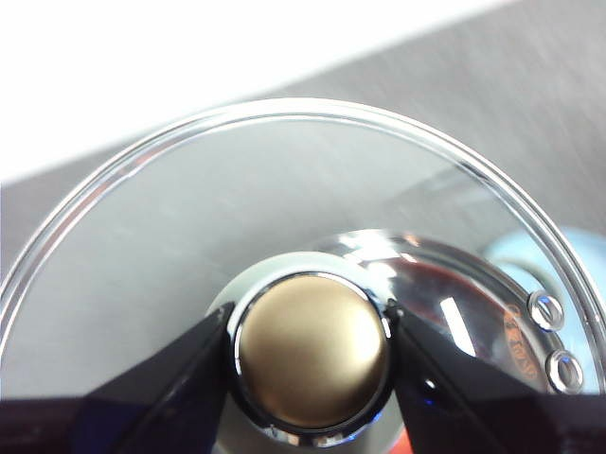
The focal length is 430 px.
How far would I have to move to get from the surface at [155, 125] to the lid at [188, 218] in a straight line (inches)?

8.5

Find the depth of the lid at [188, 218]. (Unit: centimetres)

61.2

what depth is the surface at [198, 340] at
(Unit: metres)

0.102

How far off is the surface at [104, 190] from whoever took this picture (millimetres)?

164

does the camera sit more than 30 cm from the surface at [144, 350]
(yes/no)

yes

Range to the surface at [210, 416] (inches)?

4.0

